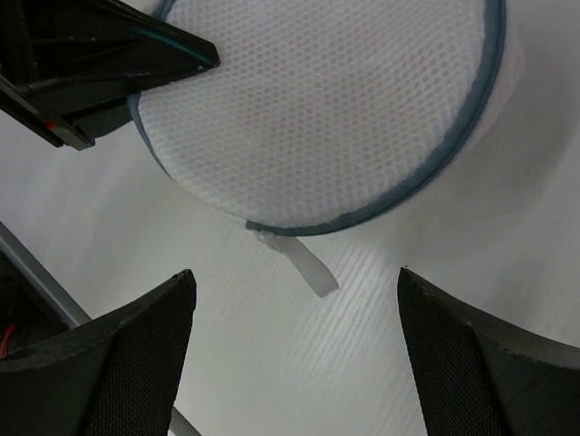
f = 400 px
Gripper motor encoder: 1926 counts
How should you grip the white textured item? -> Gently, pinching it by its edge
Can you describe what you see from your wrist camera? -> A white, textured, fabric-like item with a blue-grey border and a pale strap or tab is above a plain light surface. A black gripper-like part touches it at the upper left, and two dark ridged fingers reach in from the bottom corners. A dark area shows past the edge of the surface at the lower left.
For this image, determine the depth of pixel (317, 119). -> Approx. 0.163 m.
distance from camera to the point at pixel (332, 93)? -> Approx. 0.164 m.
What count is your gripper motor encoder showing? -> My gripper motor encoder is showing 1926 counts.
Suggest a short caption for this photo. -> White fabric item with blue-grey edging
